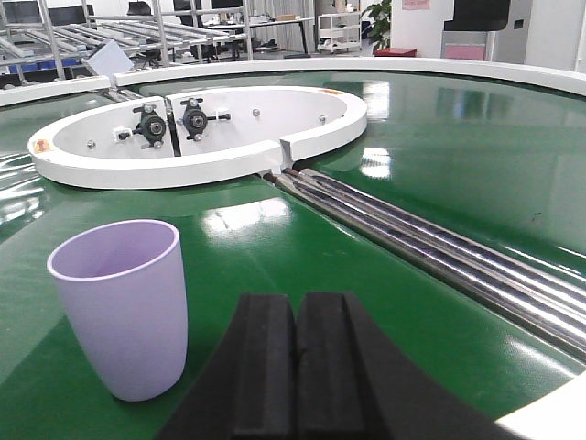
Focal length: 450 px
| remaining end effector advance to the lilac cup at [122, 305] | 12.9 cm |
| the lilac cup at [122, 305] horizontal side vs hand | left |
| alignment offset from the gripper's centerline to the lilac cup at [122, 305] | 9.8 cm to the left; 8.0 cm down |
